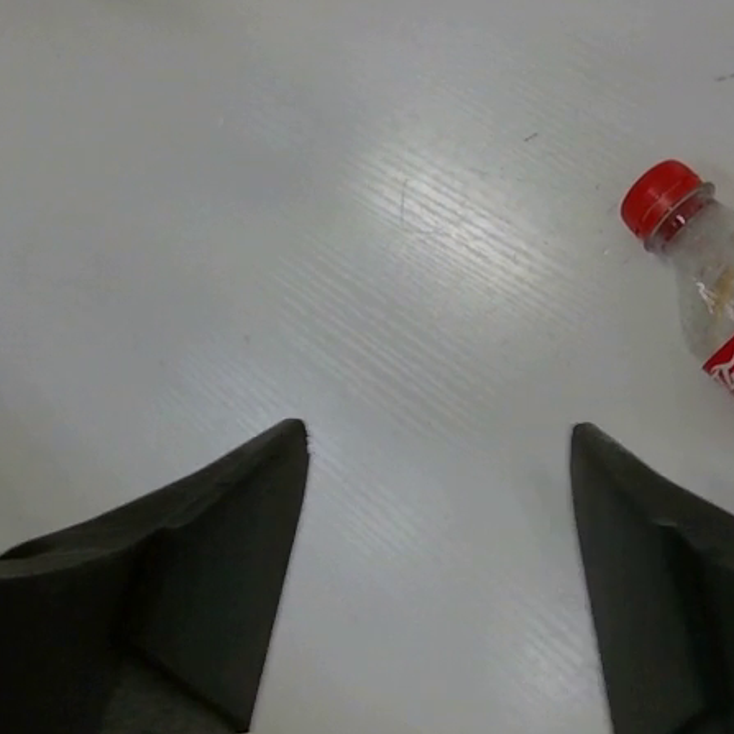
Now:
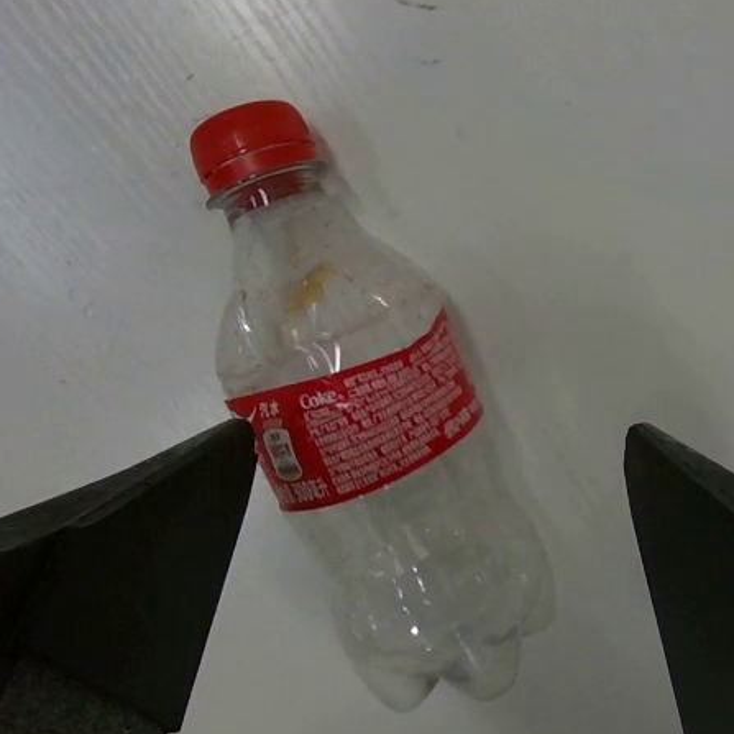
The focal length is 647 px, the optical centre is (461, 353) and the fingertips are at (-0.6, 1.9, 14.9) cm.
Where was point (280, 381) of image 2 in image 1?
out of view
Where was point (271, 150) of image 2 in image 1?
[675, 188]
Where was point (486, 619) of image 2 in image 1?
out of view
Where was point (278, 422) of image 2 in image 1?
out of view
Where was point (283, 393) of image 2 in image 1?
out of view
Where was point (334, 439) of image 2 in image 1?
out of view
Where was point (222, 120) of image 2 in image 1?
[639, 185]
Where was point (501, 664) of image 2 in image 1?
out of view
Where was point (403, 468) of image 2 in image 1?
out of view
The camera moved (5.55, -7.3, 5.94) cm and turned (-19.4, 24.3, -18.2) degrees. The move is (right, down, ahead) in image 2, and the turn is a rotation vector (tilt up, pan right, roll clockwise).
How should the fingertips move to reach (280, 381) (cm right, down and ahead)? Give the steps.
In image 1: out of view, so can't triangulate
Estimated depth ≈ 14.9 cm
Right of the camera = (x - centre x) · depth / focal length = (280 - 461) · 14.9 / 647 = -4.2 cm
Down from the camera = (y - centre y) · depth / focal length = (381 - 353) · 14.9 / 647 = 0.6 cm
Offset = (right, down, depth) - fingertips = (-4.2, 0.6, 14.9) - (-0.6, 1.9, 14.9) = (-3.6, -1.3, 0.0) cm
Would closing now pinch that exact spot? maybe
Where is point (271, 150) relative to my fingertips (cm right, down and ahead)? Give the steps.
In image 1: (675, 188)
Lens distortion: small
Without the rotation = (675, 188) rotated by (19.4, -24.3, 18.2) degrees = (485, -15)
Disparity in x = 485 - 271 = 214 px
Pixels from centre = 485 - 461 = 24 px
Depth = (focal length · move right - pixels from centre · move ahead) / disparity = (647 · 5.55 - 24 · 5.94) / 214 = (3590.85 - 142.56) / 214 = 3448.29 / 214 = 16.1 cm
Right of the camera = (x - centre x) · depth / focal length = (271 - 461) · 16.1 / 647 = -4.7 cm
Down from the camera = (y - centre y) · depth / focal length = (150 - 353) · 16.1 / 647 = -5.1 cm
Offset = (right, down, depth) - fingertips = (-4.7, -5.1, 16.1) - (-0.6, 1.9, 14.9) = (-4.1, -7.0, 1.2) cm
Would closing now pinch that exact spot? no
